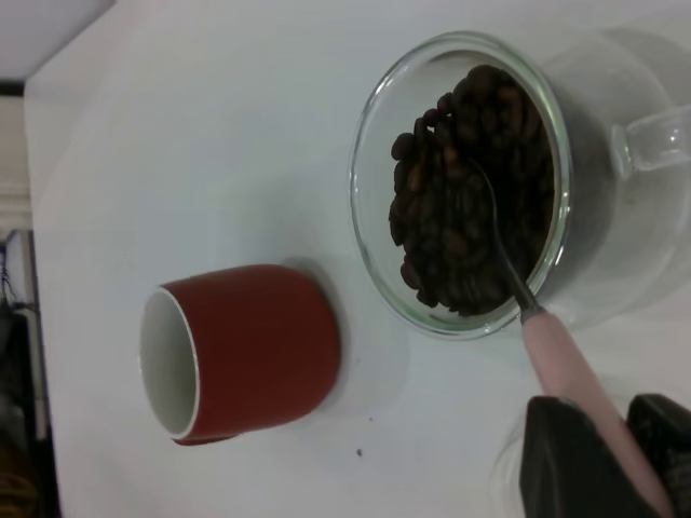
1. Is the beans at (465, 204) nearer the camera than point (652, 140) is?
No.
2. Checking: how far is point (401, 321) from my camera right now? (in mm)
326
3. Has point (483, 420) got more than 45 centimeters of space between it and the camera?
No.
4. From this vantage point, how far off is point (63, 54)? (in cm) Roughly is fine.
71
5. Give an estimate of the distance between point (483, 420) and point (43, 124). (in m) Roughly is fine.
0.70
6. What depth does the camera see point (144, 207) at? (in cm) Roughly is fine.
57
